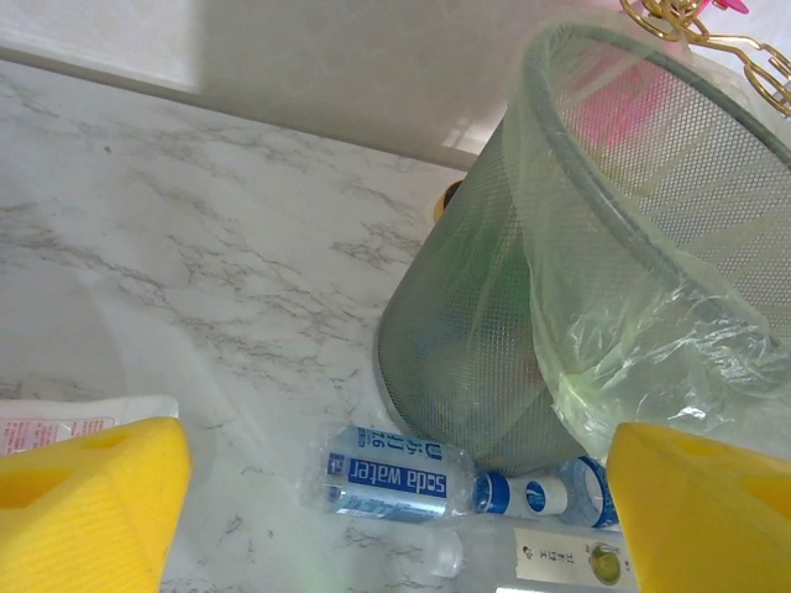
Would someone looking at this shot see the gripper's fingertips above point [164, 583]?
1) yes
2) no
1

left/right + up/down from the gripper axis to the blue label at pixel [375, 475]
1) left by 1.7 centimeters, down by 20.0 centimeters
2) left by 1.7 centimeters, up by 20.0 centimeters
1

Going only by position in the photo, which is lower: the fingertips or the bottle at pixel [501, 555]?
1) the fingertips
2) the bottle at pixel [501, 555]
2

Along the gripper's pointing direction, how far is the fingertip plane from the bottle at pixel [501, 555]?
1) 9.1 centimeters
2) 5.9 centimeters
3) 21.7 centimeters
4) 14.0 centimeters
4

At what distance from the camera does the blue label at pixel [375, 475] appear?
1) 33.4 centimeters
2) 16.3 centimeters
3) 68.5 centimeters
1

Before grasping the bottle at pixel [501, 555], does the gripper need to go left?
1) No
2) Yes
1

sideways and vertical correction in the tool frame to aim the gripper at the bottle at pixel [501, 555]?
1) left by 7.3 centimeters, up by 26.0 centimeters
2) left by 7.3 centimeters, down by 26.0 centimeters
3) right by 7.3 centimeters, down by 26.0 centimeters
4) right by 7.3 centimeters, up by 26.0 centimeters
3

